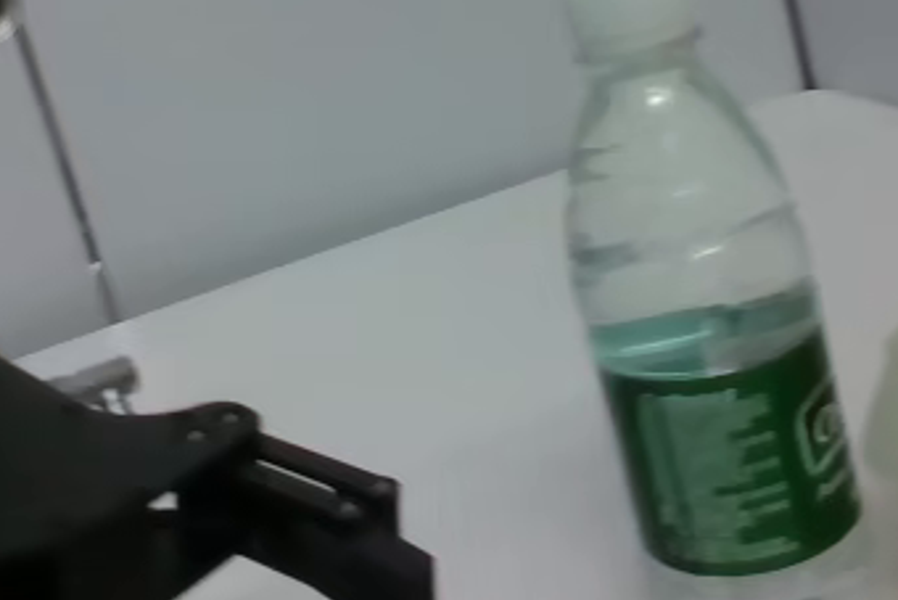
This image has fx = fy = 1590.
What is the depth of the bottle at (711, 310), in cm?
38.9
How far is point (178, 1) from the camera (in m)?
0.79
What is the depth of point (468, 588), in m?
0.48
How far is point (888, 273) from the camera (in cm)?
63.0
